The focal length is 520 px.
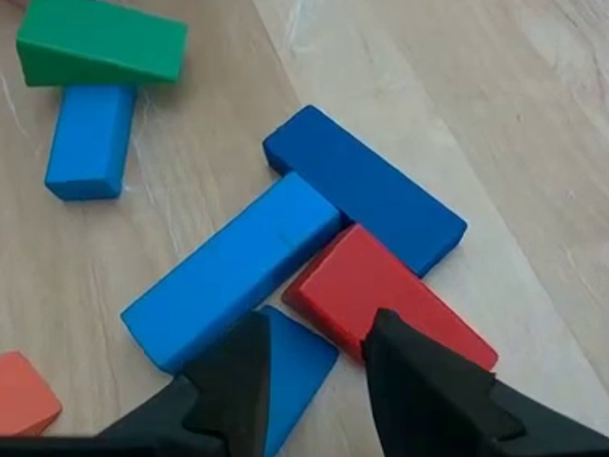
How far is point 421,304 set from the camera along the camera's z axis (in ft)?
0.51

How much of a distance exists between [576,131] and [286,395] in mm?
139

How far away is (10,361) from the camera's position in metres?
0.17

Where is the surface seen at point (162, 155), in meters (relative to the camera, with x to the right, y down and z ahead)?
(-0.057, -0.029, 0.203)

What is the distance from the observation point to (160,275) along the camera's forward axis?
181 mm

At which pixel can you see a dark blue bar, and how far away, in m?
(376, 189), 0.172 m

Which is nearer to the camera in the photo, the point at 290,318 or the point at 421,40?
the point at 290,318

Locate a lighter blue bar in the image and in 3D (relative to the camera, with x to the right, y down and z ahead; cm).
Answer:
[232, 278], at (-2.3, 1.6, 16.2)

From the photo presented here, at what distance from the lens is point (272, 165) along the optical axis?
19.1 centimetres

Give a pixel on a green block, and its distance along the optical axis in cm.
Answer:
(101, 39), 19.5 cm

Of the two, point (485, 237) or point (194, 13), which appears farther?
point (194, 13)

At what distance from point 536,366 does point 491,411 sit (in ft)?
0.34

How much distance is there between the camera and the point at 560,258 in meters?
0.17

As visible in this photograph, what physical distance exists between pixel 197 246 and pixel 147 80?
69 mm

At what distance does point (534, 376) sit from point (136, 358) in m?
0.12

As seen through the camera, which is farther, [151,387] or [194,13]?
[194,13]

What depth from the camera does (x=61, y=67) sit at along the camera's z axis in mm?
195

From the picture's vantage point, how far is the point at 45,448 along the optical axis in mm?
33

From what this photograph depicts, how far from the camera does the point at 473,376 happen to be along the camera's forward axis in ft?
0.25

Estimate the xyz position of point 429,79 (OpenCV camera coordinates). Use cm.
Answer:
(4.9, -5.9, 20.8)
